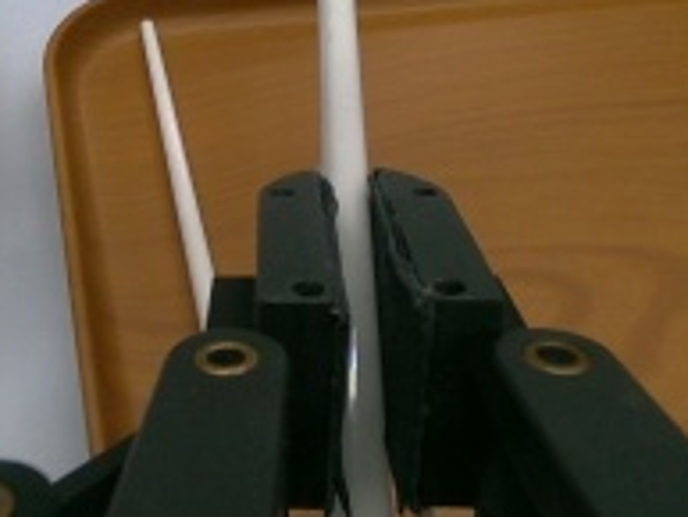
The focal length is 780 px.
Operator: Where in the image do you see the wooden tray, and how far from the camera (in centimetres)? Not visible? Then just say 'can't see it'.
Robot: column 668, row 208, 22.3 cm
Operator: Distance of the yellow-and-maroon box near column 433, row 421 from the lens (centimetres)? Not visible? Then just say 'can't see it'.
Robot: can't see it
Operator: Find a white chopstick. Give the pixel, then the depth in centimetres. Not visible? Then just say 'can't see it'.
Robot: column 333, row 16, 14.4 cm
